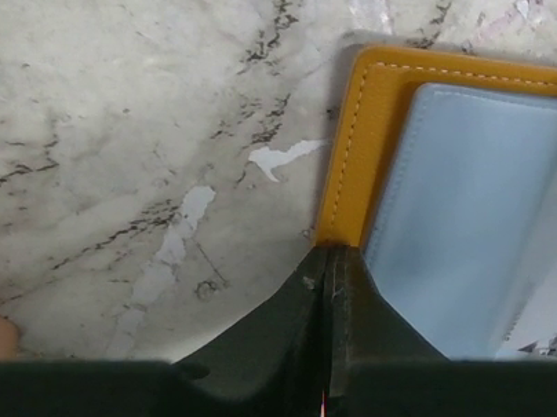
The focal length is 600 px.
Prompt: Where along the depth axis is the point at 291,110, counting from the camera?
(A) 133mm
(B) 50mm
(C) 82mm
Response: (A) 133mm

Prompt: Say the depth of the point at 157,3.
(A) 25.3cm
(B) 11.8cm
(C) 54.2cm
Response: (B) 11.8cm

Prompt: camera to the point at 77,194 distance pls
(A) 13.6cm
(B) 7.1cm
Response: (A) 13.6cm

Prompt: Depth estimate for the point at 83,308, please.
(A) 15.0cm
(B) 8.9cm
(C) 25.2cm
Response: (A) 15.0cm

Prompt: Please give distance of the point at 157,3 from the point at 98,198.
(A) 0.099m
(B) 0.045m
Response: (B) 0.045m

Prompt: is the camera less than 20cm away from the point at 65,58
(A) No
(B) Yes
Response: (B) Yes

